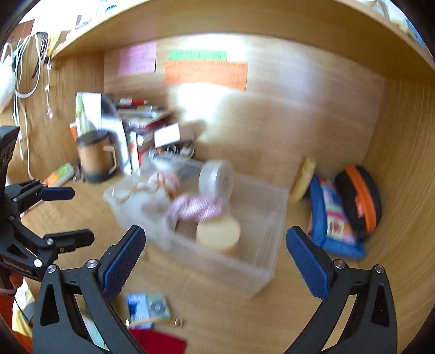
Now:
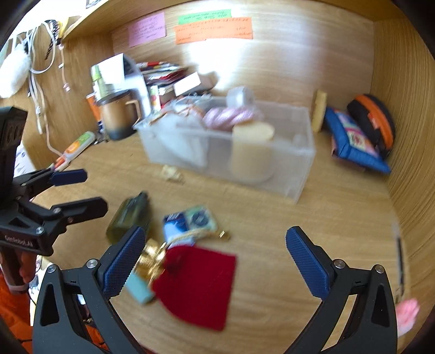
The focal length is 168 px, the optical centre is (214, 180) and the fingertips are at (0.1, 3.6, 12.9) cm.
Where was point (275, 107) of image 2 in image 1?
[251, 184]
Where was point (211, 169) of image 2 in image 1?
[174, 252]
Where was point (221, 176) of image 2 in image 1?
[184, 260]
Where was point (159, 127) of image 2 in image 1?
[126, 206]
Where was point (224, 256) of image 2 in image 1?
[176, 340]
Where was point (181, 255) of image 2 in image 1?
[140, 337]
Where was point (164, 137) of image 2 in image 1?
[131, 215]
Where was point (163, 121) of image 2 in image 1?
[130, 201]
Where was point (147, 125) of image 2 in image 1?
[115, 201]
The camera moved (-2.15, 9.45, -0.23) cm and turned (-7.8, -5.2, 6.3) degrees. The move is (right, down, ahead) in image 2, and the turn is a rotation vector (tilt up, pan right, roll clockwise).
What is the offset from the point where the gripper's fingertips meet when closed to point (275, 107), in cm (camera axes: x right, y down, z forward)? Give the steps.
In image 1: (251, 184)
Lens distortion: too large to triangulate
Estimated depth ≈ 27.3 cm
Right of the camera ≈ 11.0 cm
Down from the camera ≈ -13.4 cm
From the fingertips = (right, down, depth) − fingertips = (11.0, -13.4, 27.3) − (0.1, 3.6, 12.9) = (10.9, -17.0, 14.4) cm
Between the fingers? no
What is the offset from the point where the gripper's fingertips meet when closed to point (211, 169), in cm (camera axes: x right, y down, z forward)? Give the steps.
In image 1: (174, 252)
Lens distortion: too large to triangulate
Estimated depth ≈ 23.7 cm
Right of the camera = (x − centre x) × depth / focal length = (211 − 214) × 23.7 / 168 = -0.4 cm
Down from the camera = (y − centre y) × depth / focal length = (169 − 180) × 23.7 / 168 = -1.6 cm
From the fingertips = (right, down, depth) − fingertips = (-0.4, -1.6, 23.7) − (0.1, 3.6, 12.9) = (-0.5, -5.2, 10.8) cm
Between the fingers? no
